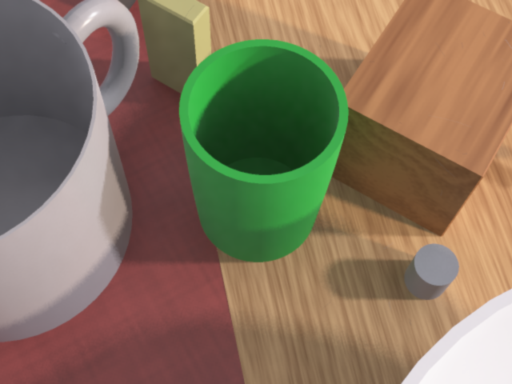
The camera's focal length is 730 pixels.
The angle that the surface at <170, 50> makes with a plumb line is 0 deg.
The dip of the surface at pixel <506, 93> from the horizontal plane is 0 deg.
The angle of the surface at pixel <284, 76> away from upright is 1 deg.
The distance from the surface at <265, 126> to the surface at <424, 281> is 7.9 centimetres.
